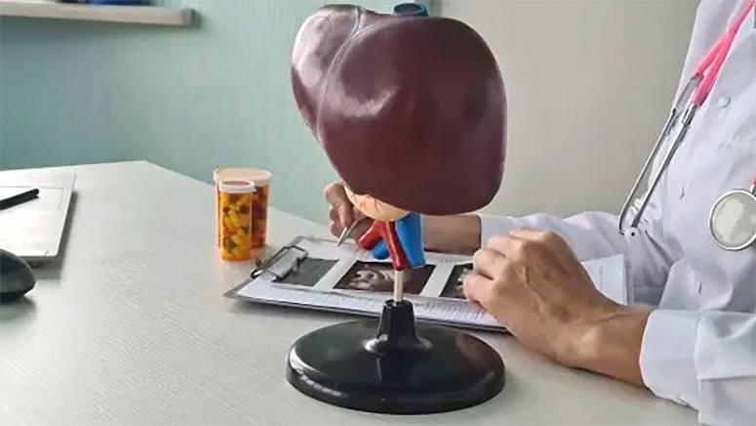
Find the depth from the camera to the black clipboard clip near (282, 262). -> approximately 1.39 meters
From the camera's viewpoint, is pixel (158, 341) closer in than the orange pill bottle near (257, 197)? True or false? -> true
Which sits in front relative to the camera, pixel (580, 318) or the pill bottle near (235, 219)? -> pixel (580, 318)
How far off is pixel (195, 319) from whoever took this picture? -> approximately 1.27 meters
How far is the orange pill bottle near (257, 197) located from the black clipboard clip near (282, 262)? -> approximately 0.10 meters
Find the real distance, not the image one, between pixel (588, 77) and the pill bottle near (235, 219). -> approximately 0.58 meters
